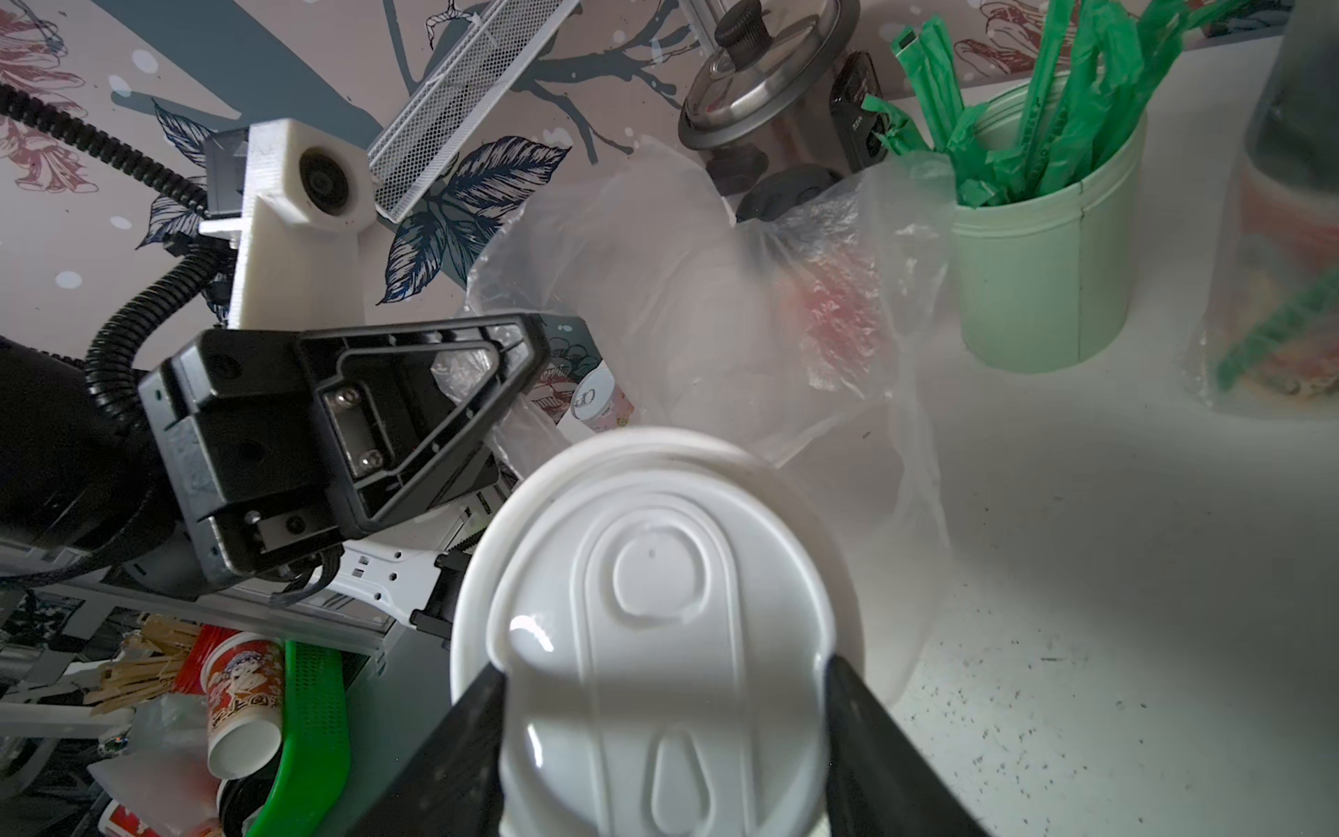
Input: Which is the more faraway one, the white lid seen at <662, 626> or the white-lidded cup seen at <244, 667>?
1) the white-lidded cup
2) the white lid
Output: 1) the white-lidded cup
